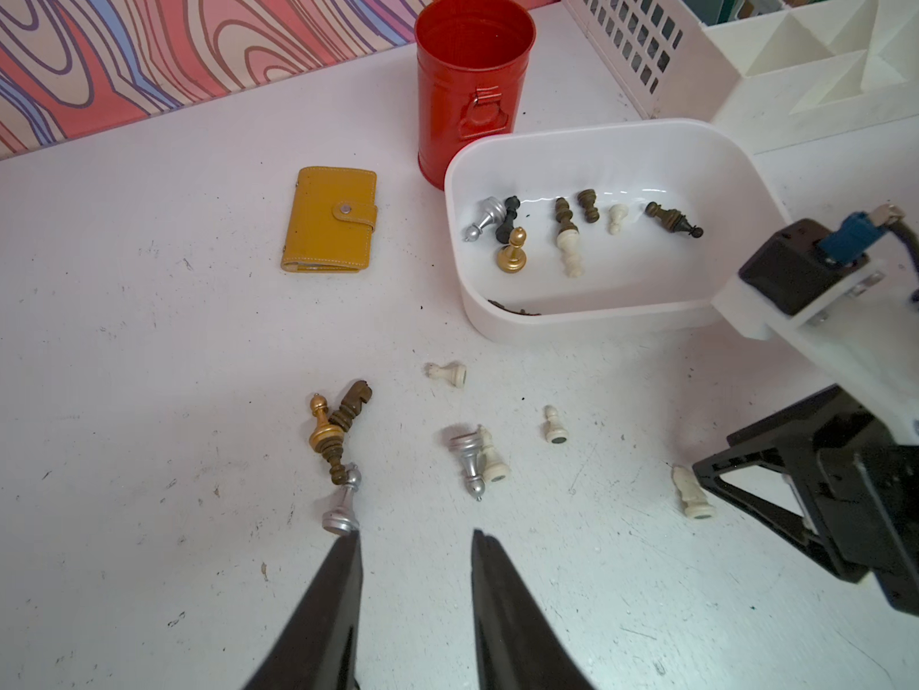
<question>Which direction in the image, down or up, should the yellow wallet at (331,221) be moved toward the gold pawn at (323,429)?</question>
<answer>down</answer>
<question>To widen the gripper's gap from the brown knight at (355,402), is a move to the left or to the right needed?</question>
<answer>right</answer>
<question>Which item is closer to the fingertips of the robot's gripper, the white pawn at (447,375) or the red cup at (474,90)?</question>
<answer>the white pawn</answer>
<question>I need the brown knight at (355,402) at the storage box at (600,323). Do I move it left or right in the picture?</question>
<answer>right</answer>
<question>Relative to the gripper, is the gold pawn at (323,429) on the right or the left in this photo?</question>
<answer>left</answer>
